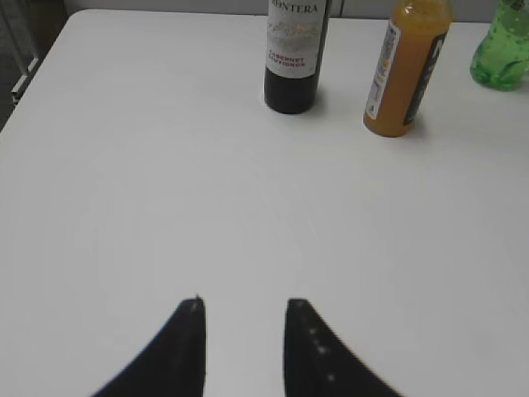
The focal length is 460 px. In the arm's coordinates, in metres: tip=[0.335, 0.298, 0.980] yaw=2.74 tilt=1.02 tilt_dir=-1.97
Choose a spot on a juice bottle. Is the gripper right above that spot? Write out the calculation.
Juice bottle: at (404, 66)
Going straight down, the gripper lands: below the picture
Gap right in the picture ≈ 0.145 m
Gap up in the picture ≈ 0.309 m
Picture right, in the arm's axes = (cos(yaw), sin(yaw)) = (cos(2.74), sin(2.74)) = (-0.920, 0.391)
Picture up, in the arm's axes = (-sin(yaw), cos(yaw)) = (-0.391, -0.920)
Move = gap right · picture right + gap up · picture up = 0.145 · (-0.920, 0.391) + 0.309 · (-0.391, -0.920) = (-0.254, -0.228) m
Goal = tip + move = (0.335, 0.298) + (-0.254, -0.228) = (0.081, 0.070) m
Length of the move = √((-0.254)² + (-0.228)²) = 0.341 m
Lined up (within 0.02 m)? 0.341 ≥ 0.02, so no
